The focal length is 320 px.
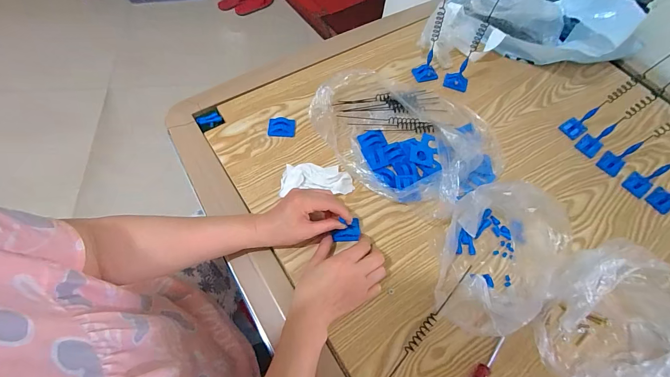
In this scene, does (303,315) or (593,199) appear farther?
(593,199)

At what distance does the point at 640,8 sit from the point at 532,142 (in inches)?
12.03

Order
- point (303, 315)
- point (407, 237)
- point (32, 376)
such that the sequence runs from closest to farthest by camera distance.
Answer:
1. point (32, 376)
2. point (303, 315)
3. point (407, 237)

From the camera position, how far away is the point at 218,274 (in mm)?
606

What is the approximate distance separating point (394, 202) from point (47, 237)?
413 mm

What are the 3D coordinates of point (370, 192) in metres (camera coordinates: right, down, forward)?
(0.055, 0.007, 0.499)

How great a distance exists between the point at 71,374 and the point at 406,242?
385mm

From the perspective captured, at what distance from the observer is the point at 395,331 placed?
0.408 metres

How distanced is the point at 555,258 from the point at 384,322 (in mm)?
252

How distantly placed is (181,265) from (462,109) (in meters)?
0.525

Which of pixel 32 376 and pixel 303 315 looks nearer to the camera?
pixel 32 376

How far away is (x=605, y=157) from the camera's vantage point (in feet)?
1.837

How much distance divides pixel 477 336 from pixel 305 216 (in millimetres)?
269

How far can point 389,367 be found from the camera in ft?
1.275

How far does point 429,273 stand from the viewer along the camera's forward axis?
44.6 centimetres

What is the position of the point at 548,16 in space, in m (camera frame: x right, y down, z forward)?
(0.406, -0.327, 0.604)

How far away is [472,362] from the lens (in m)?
0.394

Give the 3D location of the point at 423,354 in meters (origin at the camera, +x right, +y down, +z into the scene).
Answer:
(0.111, 0.207, 0.398)

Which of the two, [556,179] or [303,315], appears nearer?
[303,315]

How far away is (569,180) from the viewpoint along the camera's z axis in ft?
1.767

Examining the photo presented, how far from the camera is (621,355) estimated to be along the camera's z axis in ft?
1.313

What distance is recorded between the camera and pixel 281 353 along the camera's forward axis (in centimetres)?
35.4

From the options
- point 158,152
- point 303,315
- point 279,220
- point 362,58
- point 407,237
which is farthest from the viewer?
point 158,152
